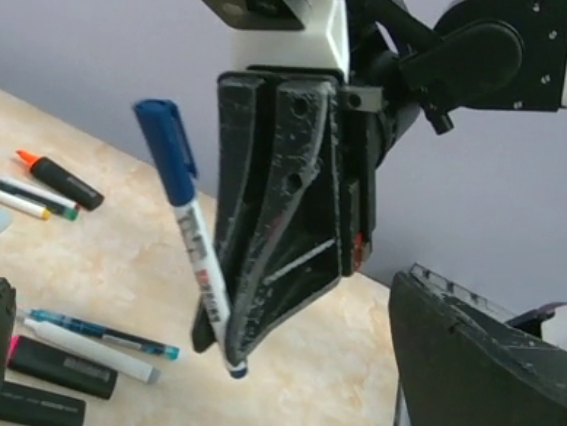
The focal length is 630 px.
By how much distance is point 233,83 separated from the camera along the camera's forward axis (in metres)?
0.287

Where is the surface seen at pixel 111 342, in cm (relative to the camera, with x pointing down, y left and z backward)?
(9.8, 13.1, -46.6)

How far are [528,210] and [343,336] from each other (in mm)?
259

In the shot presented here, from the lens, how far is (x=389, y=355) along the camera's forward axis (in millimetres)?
605

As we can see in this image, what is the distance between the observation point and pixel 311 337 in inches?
22.70

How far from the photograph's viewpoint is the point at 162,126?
0.209 metres

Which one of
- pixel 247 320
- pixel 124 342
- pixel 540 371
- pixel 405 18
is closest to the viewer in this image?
pixel 540 371

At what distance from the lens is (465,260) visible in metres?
0.748

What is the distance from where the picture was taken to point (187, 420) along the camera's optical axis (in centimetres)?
44.1

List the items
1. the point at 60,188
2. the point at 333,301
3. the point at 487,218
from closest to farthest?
the point at 60,188 < the point at 333,301 < the point at 487,218

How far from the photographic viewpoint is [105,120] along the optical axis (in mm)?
762

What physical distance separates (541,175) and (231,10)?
50.5 cm

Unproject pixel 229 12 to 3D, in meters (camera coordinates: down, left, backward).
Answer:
(-0.090, 0.025, -0.282)

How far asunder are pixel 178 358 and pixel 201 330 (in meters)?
0.229

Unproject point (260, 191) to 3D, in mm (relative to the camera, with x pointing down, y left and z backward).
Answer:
(-10, 11, -289)

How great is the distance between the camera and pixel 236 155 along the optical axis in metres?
0.289

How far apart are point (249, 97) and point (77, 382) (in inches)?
9.68

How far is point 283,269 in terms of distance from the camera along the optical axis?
11.49 inches

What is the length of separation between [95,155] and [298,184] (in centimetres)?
44.8

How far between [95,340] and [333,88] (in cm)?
29.0

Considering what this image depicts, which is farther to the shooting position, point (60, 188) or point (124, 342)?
point (60, 188)

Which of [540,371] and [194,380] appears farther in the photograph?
[194,380]

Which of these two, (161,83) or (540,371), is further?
(161,83)
